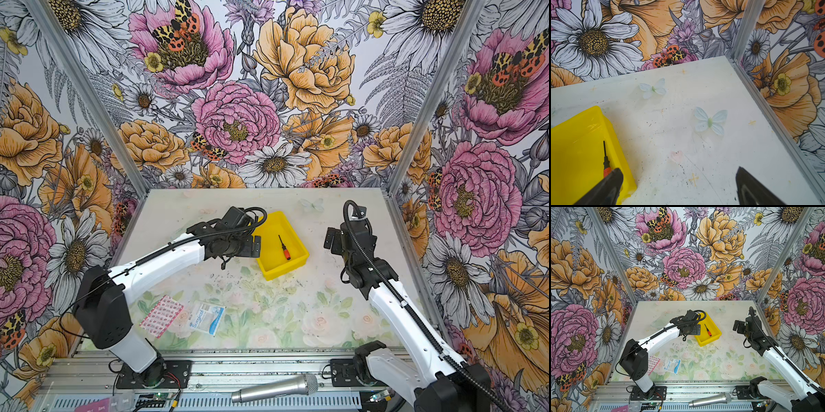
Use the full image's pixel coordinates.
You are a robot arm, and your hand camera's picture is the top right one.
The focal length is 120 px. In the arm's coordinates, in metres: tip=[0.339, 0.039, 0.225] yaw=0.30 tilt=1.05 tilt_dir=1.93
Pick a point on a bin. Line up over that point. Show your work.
Bin: at (561, 159)
Where the gripper would land: (685, 183)
Gap right in the picture ≈ -0.348 m
Gap up in the picture ≈ 0.054 m
Picture right, in the arm's axes = (cos(yaw), sin(yaw)) = (cos(0.30), sin(0.30)) = (0.955, 0.296)
Picture up, in the arm's axes = (-sin(yaw), cos(yaw)) = (-0.296, 0.955)
Move = gap right × picture right + gap up × picture up = -0.348 × (0.955, 0.296) + 0.054 × (-0.296, 0.955) = (-0.348, -0.051) m
New position = tip + move = (0.339, 0.039) + (-0.348, -0.051) = (-0.009, -0.012) m
Distance to move = √((-0.348)² + (-0.051)²) = 0.352 m
Lined up before the move (within 0.02 m)? 0.352 ≥ 0.02, so no
